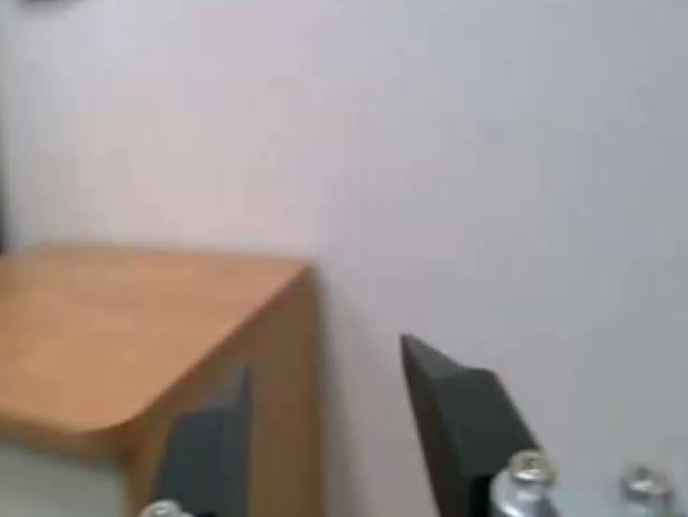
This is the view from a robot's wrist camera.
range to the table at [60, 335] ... 41.9cm
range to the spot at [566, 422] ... 55.9cm
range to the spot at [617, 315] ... 52.8cm
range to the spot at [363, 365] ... 61.4cm
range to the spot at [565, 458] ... 56.4cm
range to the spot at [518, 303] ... 55.3cm
